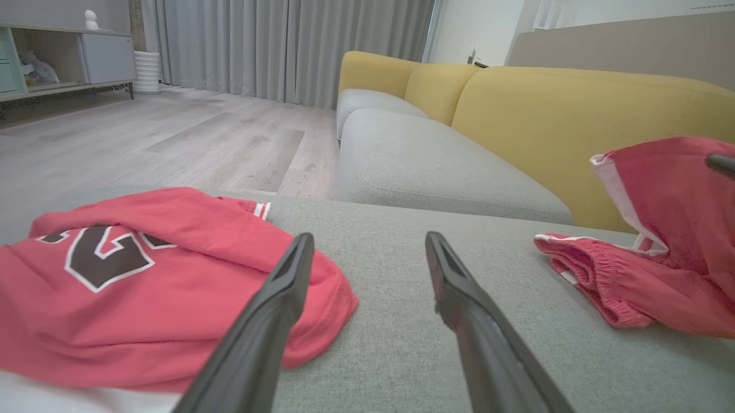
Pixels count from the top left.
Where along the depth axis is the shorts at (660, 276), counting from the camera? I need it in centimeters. 24.8 cm
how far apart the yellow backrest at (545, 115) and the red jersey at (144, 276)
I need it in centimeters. 108.6 cm
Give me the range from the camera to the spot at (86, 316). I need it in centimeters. 14.7 cm
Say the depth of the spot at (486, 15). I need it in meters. 1.906 m
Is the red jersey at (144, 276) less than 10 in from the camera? yes
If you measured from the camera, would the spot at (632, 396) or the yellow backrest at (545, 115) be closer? the spot at (632, 396)
